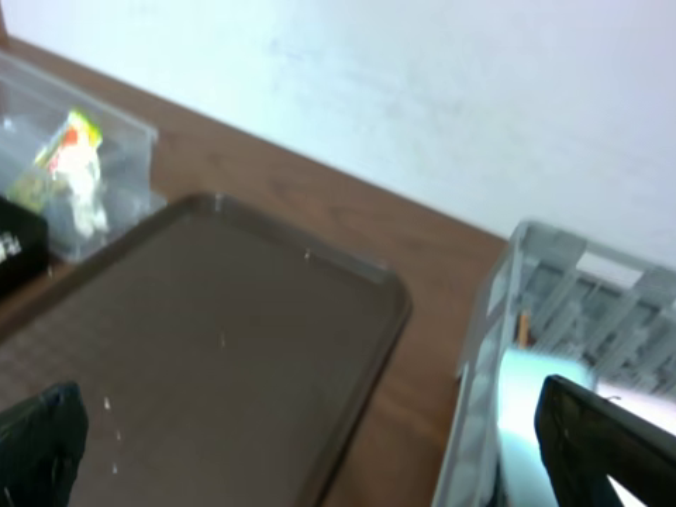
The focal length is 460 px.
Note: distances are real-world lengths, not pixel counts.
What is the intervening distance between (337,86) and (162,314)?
38.6 centimetres

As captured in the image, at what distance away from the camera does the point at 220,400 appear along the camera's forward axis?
0.365 m

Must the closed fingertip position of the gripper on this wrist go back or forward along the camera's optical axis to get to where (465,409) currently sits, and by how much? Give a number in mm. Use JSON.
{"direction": "forward", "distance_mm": 262}

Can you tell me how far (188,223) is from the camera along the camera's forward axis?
52.4cm

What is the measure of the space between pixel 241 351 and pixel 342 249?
17.9cm

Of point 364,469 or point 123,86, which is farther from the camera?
point 123,86

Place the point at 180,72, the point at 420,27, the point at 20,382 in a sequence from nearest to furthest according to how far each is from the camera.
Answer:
the point at 20,382 → the point at 420,27 → the point at 180,72

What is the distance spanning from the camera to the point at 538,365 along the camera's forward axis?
0.316 metres

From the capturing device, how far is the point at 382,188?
670 mm

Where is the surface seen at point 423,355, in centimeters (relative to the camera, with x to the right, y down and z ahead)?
(8.1, 9.8, 44.9)

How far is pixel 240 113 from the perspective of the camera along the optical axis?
710 mm

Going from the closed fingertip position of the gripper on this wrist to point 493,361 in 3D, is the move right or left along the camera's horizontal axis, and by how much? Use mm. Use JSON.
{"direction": "right", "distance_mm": 123}

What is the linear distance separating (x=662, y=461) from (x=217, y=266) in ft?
1.471

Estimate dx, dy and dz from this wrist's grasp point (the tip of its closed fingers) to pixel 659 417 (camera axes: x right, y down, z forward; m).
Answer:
(0.206, 0.067, 0.202)

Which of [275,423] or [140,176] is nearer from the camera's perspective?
[275,423]

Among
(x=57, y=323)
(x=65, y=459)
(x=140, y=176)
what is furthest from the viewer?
(x=140, y=176)

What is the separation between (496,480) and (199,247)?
36.0cm

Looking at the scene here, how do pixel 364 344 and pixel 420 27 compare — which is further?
pixel 420 27

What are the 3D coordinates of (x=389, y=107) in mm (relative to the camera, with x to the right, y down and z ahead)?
(66, -192, 607)

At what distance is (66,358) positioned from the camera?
363 millimetres

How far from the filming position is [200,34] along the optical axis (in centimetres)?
66.7

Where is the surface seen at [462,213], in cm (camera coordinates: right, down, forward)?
(16.8, -5.5, 63.9)

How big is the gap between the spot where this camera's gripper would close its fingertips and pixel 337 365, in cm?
32.8

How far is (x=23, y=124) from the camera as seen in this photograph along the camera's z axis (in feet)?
1.935

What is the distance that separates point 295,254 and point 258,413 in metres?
0.202

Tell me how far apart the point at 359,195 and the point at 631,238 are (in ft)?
1.091

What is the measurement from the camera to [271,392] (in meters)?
0.380
